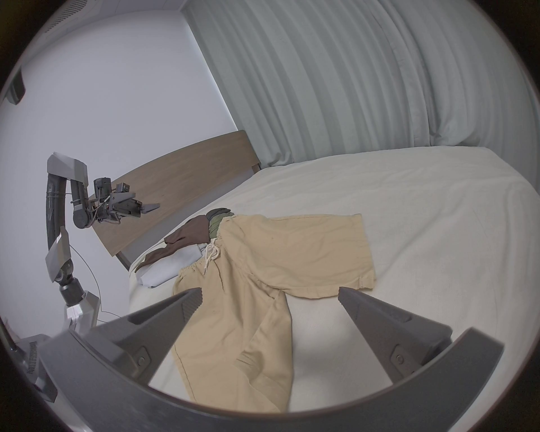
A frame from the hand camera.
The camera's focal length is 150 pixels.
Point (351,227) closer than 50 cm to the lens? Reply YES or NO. YES
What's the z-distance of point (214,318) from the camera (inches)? 9.4 in
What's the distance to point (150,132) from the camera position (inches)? 31.9 in
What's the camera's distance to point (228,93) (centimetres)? 113.3 cm
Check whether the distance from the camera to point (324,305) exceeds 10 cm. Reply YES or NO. YES
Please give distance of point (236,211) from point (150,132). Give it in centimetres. 95.3 cm
